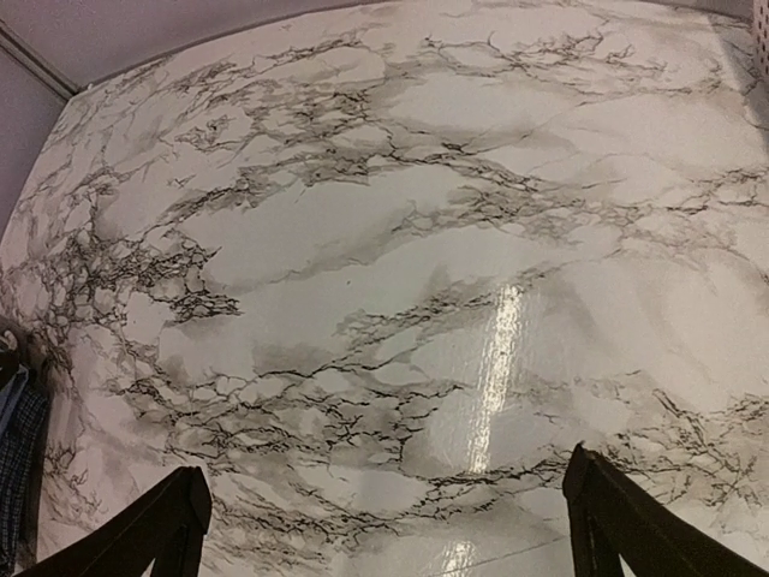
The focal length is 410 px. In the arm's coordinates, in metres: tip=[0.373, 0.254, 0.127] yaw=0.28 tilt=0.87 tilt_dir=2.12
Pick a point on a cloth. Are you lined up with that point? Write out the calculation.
Cloth: pixel (25, 423)
Where the gripper would land, going straight down: (445, 464)
Offset right in the image ≈ -0.374 m
Offset up in the image ≈ -0.003 m
Image right, in the arm's axes = (cos(yaw), sin(yaw)) = (cos(0.28), sin(0.28)) = (0.961, 0.276)
Image up, in the arm's axes = (-sin(yaw), cos(yaw)) = (-0.276, 0.961)
Move = offset right × image right + offset up × image up = -0.374 × (0.961, 0.276) + (-0.003) × (-0.276, 0.961) = (-0.359, -0.106) m
New position = tip + move = (0.373, 0.254) + (-0.359, -0.106) = (0.014, 0.148) m
Length of the move = √((-0.359)² + (-0.106)²) = 0.374 m
Lined up (within 0.02 m)? 0.374 ≥ 0.02, so no
